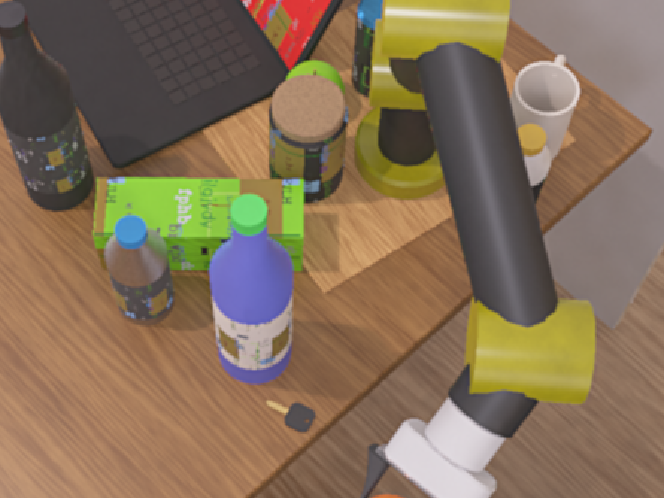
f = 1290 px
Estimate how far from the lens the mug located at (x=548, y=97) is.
roughly 1.44 m
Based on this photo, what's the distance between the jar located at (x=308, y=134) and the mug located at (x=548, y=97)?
roughly 0.30 m
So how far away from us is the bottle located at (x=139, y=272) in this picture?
roughly 1.24 m
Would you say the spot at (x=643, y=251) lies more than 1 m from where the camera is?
yes
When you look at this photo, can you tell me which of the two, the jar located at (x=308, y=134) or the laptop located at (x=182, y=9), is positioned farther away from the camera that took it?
the laptop
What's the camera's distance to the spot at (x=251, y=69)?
roughly 1.48 m
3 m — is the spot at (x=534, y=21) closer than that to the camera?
yes
